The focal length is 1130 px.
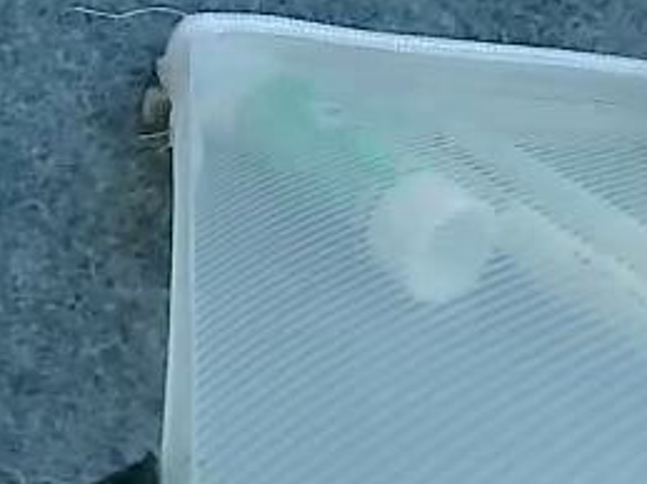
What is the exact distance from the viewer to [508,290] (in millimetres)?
231

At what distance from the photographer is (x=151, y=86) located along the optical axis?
26.2 cm

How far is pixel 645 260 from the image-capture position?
24.7 cm

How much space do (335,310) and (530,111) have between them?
0.076m

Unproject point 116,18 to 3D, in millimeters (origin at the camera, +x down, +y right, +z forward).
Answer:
(-52, -48, 262)

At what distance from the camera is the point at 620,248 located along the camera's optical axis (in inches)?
9.71

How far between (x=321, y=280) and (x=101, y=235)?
0.211 ft

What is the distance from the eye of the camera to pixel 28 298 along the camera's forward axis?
254 mm

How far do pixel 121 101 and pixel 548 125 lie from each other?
0.315ft

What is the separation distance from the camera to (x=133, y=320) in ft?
0.841

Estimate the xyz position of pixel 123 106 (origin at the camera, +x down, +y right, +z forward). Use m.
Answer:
(-0.032, -0.046, 0.261)

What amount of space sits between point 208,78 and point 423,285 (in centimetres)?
6.8

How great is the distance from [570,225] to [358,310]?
0.058 m

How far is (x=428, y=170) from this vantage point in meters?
0.248

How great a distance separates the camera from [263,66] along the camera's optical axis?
0.832 ft

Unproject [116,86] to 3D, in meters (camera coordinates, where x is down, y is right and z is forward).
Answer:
(-0.036, -0.048, 0.261)

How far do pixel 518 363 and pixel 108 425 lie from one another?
0.095 meters

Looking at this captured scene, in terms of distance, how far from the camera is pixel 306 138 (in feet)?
0.814
